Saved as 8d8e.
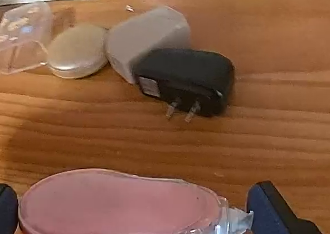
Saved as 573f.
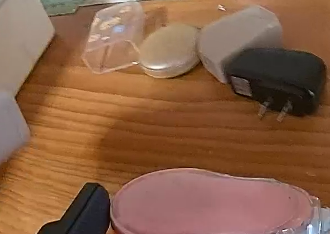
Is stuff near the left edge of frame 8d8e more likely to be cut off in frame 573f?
no
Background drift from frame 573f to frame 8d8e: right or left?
left
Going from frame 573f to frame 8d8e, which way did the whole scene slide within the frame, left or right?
left
